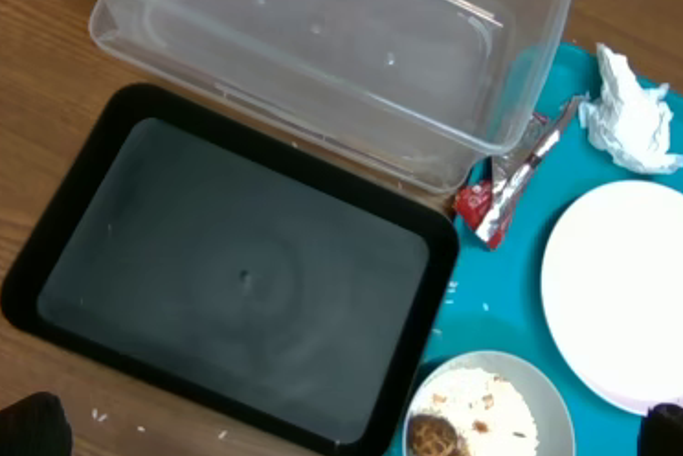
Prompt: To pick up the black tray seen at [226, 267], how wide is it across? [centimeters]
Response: 19 cm

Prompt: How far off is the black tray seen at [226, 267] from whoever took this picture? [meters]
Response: 0.43 m

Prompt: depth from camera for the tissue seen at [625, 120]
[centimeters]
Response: 49 cm

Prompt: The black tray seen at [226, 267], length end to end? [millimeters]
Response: 282 mm

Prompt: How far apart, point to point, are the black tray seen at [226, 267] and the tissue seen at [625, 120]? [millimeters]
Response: 339 mm

